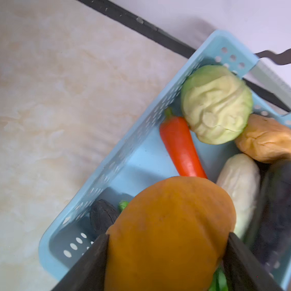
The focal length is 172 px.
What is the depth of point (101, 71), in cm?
26.0
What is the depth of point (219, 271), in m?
0.08
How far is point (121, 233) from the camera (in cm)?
8.1
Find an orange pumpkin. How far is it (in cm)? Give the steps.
Pixel: (171, 208)
Edge pixels: (109, 240), (226, 245)
Size in the image = sqrt((226 - 109)^2 + (245 - 240)^2) = 117 px
True size: about 5.5 cm
Depth = focal length * true size / size in the image = 172 * 5.5 / 117 = 8.1 cm
